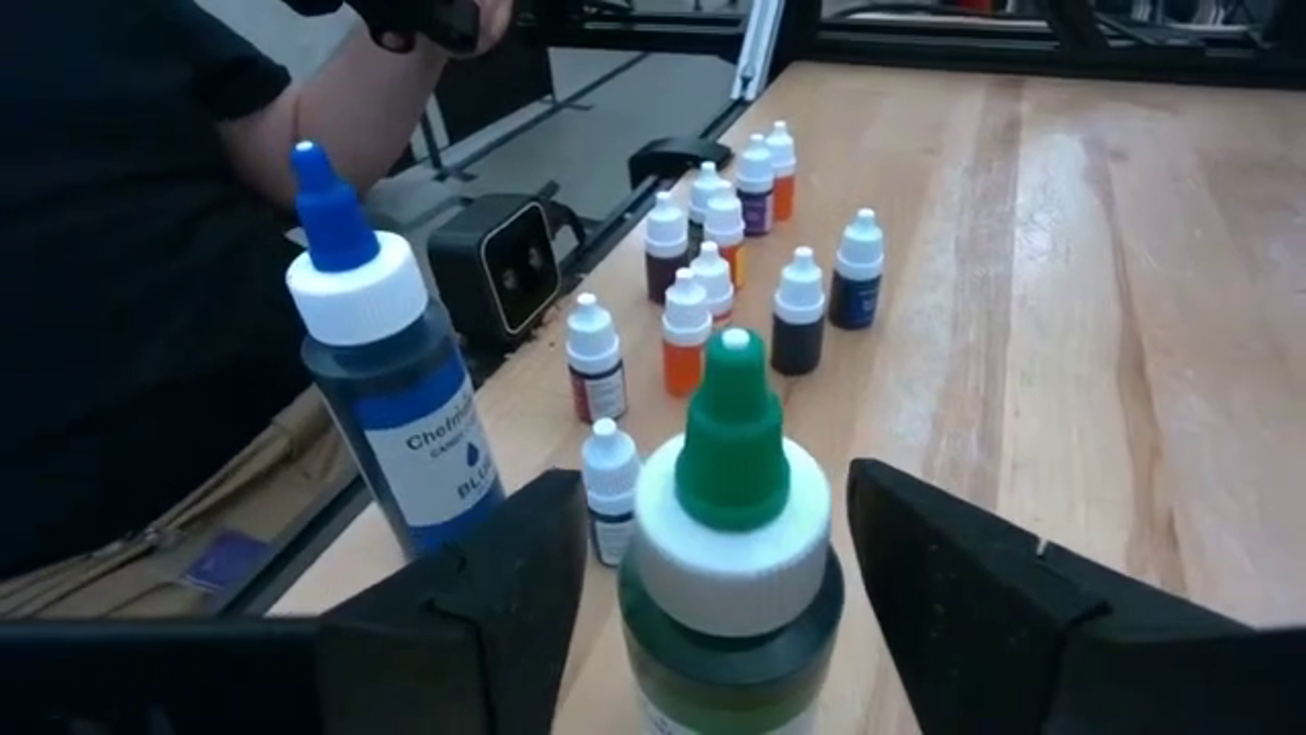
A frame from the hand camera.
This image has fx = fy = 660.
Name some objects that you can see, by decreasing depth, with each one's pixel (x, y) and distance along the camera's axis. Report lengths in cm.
- small orange bottle: [778, 141]; 32.4 cm
- small white-capped bottle: [756, 180]; 31.9 cm
- small white-capped bottle: [709, 180]; 28.9 cm
- small orange bottle: [725, 221]; 27.9 cm
- small white-capped bottle: [666, 235]; 27.3 cm
- small white-capped bottle: [858, 270]; 25.6 cm
- small white-capped bottle: [711, 270]; 23.6 cm
- small white-capped bottle: [798, 299]; 23.3 cm
- small orange bottle: [686, 315]; 22.6 cm
- small white-capped bottle: [592, 341]; 21.6 cm
- blue dropper bottle: [386, 362]; 14.7 cm
- green dropper bottle: [731, 593]; 8.3 cm

